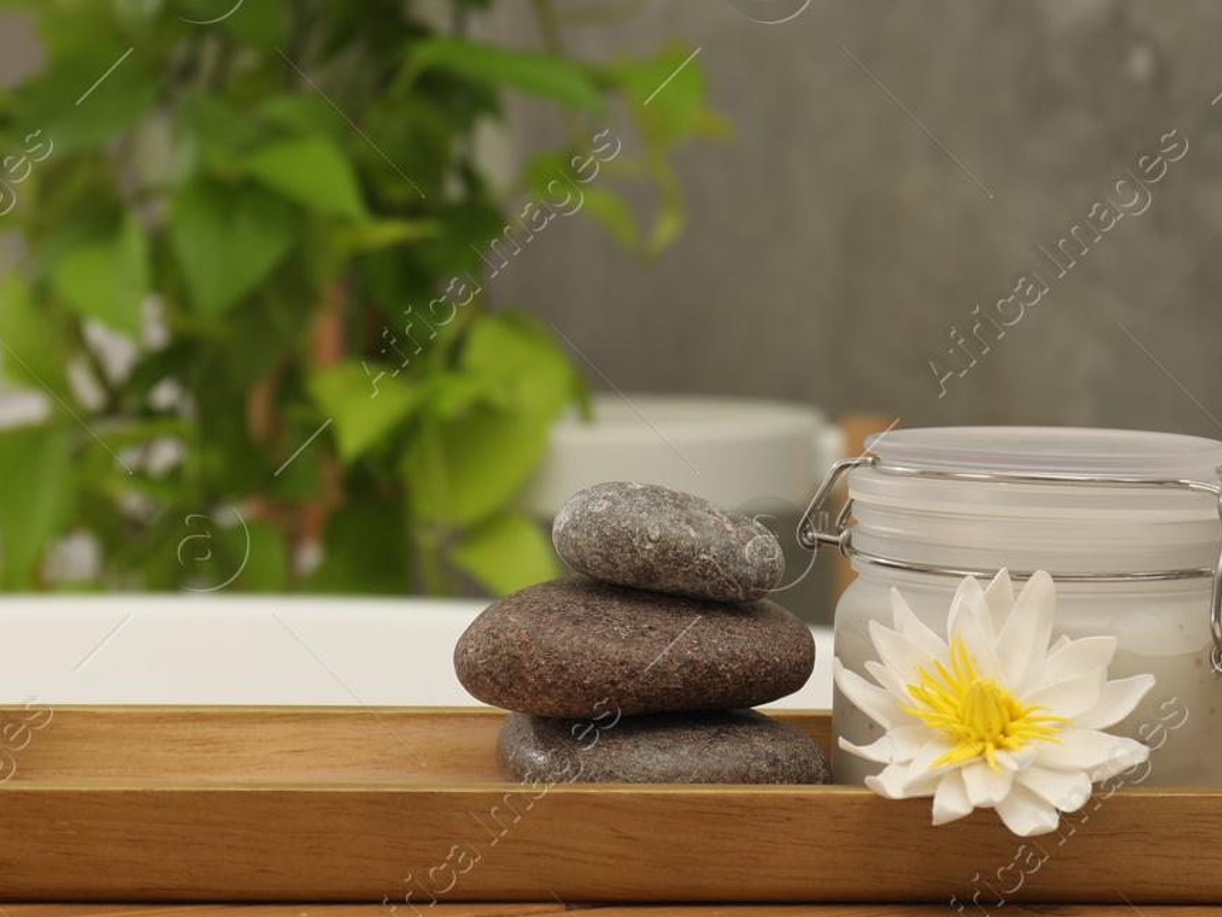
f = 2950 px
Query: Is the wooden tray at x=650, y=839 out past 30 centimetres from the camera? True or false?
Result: True.
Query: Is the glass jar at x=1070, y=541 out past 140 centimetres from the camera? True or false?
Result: False.
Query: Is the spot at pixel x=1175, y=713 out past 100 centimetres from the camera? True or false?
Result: False.
